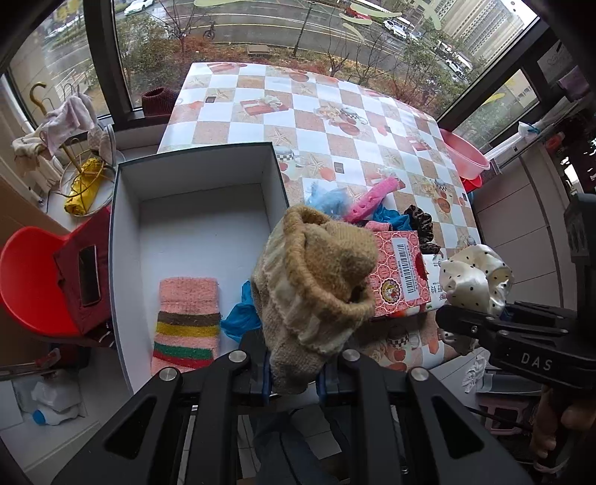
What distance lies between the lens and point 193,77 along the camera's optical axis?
39.0 centimetres

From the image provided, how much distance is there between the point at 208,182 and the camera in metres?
0.310

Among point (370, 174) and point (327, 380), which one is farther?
point (370, 174)

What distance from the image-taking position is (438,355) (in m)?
0.341

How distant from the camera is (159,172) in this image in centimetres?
25.0

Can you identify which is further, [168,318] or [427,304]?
[427,304]

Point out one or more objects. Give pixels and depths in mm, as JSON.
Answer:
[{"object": "blue cloth", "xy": [238, 316], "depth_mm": 257}, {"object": "tan knitted sock", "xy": [317, 282], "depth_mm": 67}, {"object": "white box", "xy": [122, 239], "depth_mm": 214}, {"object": "pink striped glove", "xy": [186, 320], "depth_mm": 251}]

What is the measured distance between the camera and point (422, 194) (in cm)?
45.6

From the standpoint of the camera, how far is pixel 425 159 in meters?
0.504

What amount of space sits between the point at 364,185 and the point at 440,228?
0.707ft

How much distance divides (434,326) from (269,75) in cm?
66.9

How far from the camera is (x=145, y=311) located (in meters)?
0.256

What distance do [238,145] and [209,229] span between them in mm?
124

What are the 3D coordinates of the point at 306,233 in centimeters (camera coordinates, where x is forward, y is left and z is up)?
(7.6, -0.5, 0.7)

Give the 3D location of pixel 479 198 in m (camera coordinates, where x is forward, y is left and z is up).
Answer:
(1.226, -1.380, 0.415)

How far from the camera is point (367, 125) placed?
0.475 m

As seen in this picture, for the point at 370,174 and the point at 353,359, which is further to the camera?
the point at 370,174

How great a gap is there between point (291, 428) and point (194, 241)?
0.482 metres
